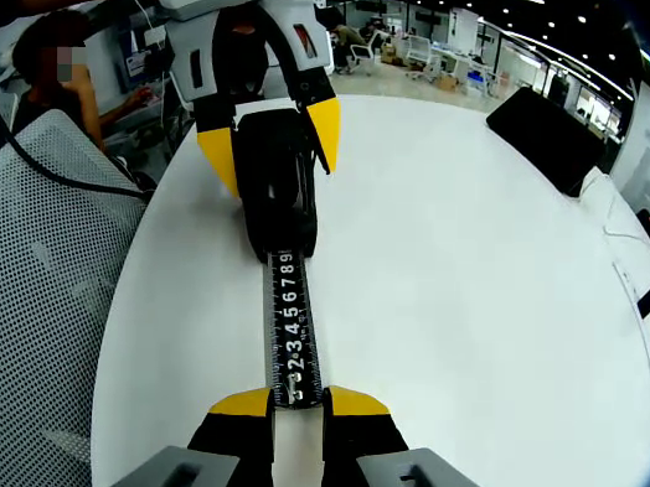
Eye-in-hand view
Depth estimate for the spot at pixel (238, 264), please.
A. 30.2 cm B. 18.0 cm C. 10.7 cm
B
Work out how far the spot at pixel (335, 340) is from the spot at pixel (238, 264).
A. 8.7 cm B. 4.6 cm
A
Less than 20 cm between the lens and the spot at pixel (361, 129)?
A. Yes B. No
B
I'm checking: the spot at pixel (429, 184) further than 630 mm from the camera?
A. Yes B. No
B
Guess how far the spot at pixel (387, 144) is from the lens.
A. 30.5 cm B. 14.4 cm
A
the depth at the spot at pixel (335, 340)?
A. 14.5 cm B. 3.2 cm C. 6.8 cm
A
